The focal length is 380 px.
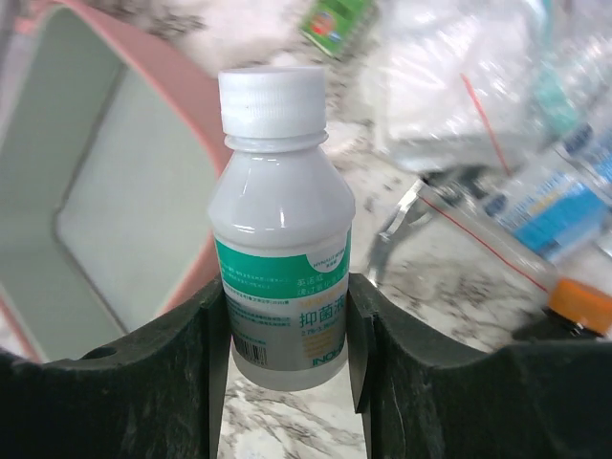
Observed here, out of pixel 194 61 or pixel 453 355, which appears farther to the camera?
pixel 194 61

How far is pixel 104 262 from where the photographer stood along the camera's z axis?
37.1cm

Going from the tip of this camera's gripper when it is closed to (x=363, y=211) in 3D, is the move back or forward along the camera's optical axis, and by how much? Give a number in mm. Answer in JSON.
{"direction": "forward", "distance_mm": 107}

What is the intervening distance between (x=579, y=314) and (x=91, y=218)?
0.401 meters

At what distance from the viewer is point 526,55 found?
0.636 feet

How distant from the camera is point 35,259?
0.358m

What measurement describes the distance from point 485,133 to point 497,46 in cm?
4.8

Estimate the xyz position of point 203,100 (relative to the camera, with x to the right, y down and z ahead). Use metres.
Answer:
(-0.069, -0.086, 0.248)

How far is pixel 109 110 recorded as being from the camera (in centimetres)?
34.6

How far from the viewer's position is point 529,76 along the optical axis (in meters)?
0.192

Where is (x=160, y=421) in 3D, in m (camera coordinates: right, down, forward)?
(-0.027, 0.034, 0.067)

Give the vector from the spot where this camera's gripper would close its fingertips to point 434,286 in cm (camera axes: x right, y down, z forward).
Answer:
(8.8, 1.7, 9.1)

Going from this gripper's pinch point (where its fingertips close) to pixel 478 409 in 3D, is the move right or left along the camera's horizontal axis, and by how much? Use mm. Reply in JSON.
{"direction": "right", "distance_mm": 27}

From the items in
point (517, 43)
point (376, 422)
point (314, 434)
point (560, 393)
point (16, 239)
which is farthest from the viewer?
point (16, 239)

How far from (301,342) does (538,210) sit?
154 mm

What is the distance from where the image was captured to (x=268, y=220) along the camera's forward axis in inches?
3.86

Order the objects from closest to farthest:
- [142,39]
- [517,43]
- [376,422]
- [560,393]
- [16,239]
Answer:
1. [560,393]
2. [376,422]
3. [517,43]
4. [142,39]
5. [16,239]

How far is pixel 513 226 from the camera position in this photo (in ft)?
0.675

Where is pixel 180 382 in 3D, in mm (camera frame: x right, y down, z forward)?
(-26, 31, 77)

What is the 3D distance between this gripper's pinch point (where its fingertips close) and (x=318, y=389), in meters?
0.170

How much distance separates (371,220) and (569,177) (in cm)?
11.3

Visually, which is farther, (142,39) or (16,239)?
(16,239)

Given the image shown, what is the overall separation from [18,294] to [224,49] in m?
0.275

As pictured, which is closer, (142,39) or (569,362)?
(569,362)

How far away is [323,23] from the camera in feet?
0.772

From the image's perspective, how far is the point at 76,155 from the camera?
364 millimetres

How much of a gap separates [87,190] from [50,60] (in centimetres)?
12.8
